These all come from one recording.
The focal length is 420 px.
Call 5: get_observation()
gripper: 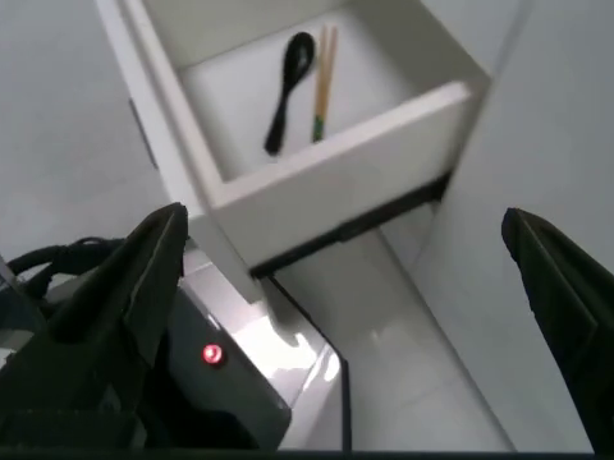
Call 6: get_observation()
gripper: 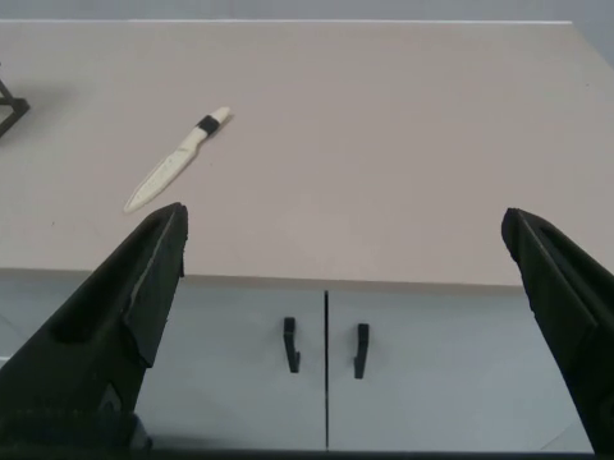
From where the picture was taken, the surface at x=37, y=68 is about 0.687 metres away.
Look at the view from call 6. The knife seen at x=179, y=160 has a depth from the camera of 0.496 metres.
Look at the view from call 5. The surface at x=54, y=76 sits 1.131 metres from the camera.
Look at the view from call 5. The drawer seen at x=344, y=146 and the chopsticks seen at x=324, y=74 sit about 0.246 metres from each other.
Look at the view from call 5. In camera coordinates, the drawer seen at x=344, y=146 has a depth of 0.336 metres.
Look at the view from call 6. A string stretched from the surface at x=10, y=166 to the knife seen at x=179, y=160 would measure 0.208 metres.
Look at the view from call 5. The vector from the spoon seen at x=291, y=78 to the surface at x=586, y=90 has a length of 0.365 metres.
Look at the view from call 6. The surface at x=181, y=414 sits 0.747 metres from the camera.
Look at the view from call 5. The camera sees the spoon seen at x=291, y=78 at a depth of 0.531 metres.
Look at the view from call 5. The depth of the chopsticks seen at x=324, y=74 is 0.541 metres.
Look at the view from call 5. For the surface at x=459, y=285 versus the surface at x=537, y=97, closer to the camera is the surface at x=537, y=97.
